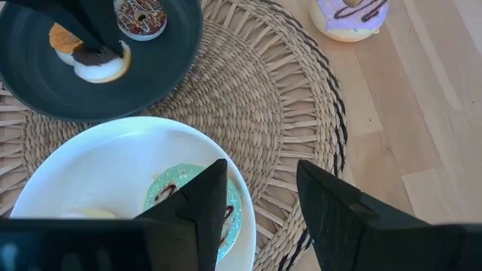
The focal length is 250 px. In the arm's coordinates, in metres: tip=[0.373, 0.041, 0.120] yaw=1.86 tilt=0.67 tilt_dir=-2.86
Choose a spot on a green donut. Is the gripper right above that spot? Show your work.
Green donut: at (175, 175)
Where the gripper would land: (251, 195)
Gap right in the picture ≈ -0.063 m
Gap up in the picture ≈ 0.013 m
Picture right, in the arm's axes = (cos(yaw), sin(yaw)) = (cos(1.86), sin(1.86)) = (-0.285, 0.958)
Picture up, in the arm's axes = (-sin(yaw), cos(yaw)) = (-0.958, -0.285)
Move = gap right × picture right + gap up × picture up = -0.063 × (-0.285, 0.958) + 0.013 × (-0.958, -0.285) = (0.006, -0.064) m
Target = tip + move = (0.373, 0.041) + (0.006, -0.064) = (0.379, -0.023) m
Length of the move = √(0.006² + (-0.064)²) = 0.064 m
Lined up (within 0.02 m)? 0.064 ≥ 0.02, so no
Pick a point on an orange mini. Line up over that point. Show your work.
Orange mini: at (62, 38)
Where the gripper would land: (251, 195)
Gap right in the picture ≈ -0.179 m
Gap up in the picture ≈ 0.142 m
Picture right, in the arm's axes = (cos(yaw), sin(yaw)) = (cos(1.86), sin(1.86)) = (-0.285, 0.958)
Picture up, in the arm's axes = (-sin(yaw), cos(yaw)) = (-0.958, -0.285)
Move = gap right × picture right + gap up × picture up = -0.179 × (-0.285, 0.958) + 0.142 × (-0.958, -0.285) = (-0.085, -0.212) m
Target = tip + move = (0.373, 0.041) + (-0.085, -0.212) = (0.288, -0.171) m
Length of the move = √((-0.085)² + (-0.212)²) = 0.228 m
Lined up before the move (within 0.02 m)? 0.228 ≥ 0.02, so no
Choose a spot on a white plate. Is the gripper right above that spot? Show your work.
White plate: at (114, 147)
Where the gripper would land: (251, 195)
Gap right in the picture ≈ -0.128 m
Gap up in the picture ≈ 0.042 m
Picture right, in the arm's axes = (cos(yaw), sin(yaw)) = (cos(1.86), sin(1.86)) = (-0.285, 0.958)
Picture up, in the arm's axes = (-sin(yaw), cos(yaw)) = (-0.958, -0.285)
Move = gap right × picture right + gap up × picture up = -0.128 × (-0.285, 0.958) + 0.042 × (-0.958, -0.285) = (-0.004, -0.135) m
Target = tip + move = (0.373, 0.041) + (-0.004, -0.135) = (0.369, -0.094) m
Length of the move = √((-0.004)² + (-0.135)²) = 0.135 m
Lined up (within 0.02 m)? 0.135 ≥ 0.02, so no
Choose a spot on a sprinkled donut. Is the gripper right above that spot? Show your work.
Sprinkled donut: at (141, 16)
Where the gripper would land: (251, 195)
Gap right in the picture ≈ -0.111 m
Gap up in the picture ≈ 0.174 m
Picture right, in the arm's axes = (cos(yaw), sin(yaw)) = (cos(1.86), sin(1.86)) = (-0.285, 0.958)
Picture up, in the arm's axes = (-sin(yaw), cos(yaw)) = (-0.958, -0.285)
Move = gap right × picture right + gap up × picture up = -0.111 × (-0.285, 0.958) + 0.174 × (-0.958, -0.285) = (-0.135, -0.156) m
Target = tip + move = (0.373, 0.041) + (-0.135, -0.156) = (0.238, -0.115) m
Length of the move = √((-0.135)² + (-0.156)²) = 0.206 m
Lined up (within 0.02 m)? 0.206 ≥ 0.02, so no
